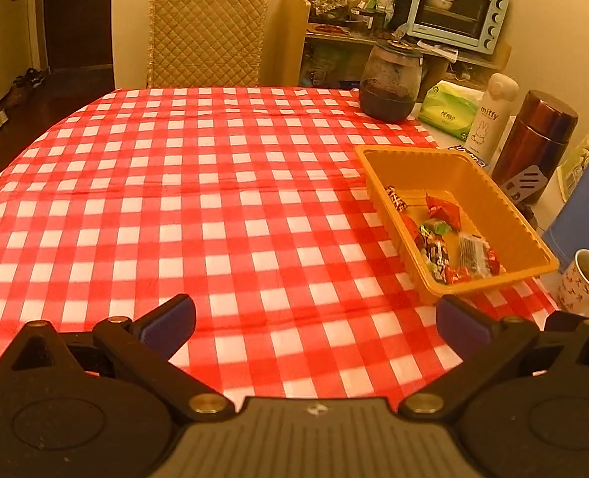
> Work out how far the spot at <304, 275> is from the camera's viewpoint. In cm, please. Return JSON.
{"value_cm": 42.7}
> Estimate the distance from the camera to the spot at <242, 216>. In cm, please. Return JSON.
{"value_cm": 48.5}
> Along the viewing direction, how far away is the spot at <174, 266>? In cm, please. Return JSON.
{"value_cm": 41.1}
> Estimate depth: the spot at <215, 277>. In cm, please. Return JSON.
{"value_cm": 40.8}
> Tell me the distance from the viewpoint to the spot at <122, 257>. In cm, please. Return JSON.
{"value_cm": 40.7}
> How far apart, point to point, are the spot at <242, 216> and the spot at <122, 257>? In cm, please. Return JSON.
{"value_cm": 16.5}
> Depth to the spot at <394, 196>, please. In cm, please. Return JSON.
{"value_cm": 52.5}
